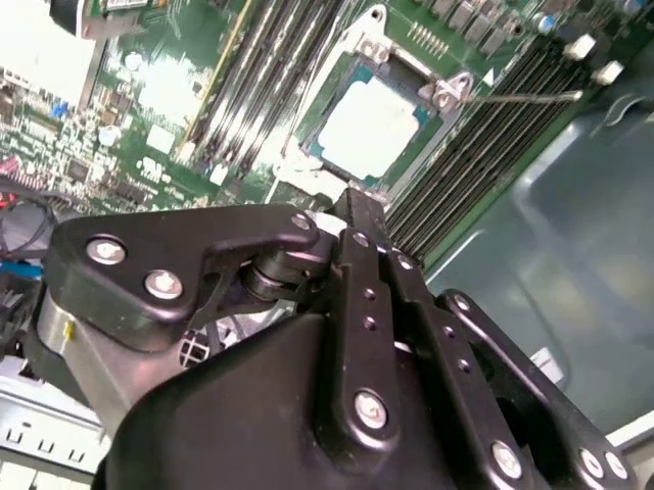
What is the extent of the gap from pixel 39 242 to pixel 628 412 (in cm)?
31.2

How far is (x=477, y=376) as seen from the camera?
0.087m

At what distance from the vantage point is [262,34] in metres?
0.197

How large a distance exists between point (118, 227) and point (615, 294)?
6.77 inches

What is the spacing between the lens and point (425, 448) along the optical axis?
72 mm

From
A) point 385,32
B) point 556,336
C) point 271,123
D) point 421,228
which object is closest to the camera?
point 556,336

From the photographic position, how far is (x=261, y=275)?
0.113m

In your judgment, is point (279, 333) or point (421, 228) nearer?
point (279, 333)

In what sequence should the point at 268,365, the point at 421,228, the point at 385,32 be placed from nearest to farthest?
the point at 268,365 → the point at 385,32 → the point at 421,228

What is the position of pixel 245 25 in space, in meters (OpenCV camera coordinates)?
(-0.039, -0.106, 0.196)

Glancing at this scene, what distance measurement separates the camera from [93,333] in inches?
2.78

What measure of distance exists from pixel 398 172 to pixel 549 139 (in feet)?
0.279

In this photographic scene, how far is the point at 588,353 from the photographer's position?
0.153 meters

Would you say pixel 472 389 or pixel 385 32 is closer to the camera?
pixel 472 389

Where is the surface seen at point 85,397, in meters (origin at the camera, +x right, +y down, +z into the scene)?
(-0.048, 0.031, 0.080)

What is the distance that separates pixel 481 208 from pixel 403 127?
0.075 m

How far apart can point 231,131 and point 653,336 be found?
0.207 meters

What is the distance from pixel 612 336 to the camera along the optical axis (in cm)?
14.8

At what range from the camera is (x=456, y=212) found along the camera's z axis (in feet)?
0.813

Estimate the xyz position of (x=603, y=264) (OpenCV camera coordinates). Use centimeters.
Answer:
(11.5, 1.0, 16.6)

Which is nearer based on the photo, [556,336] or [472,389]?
[472,389]

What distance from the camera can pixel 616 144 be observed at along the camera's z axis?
0.629 feet

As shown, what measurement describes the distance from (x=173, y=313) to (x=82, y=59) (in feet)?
0.625
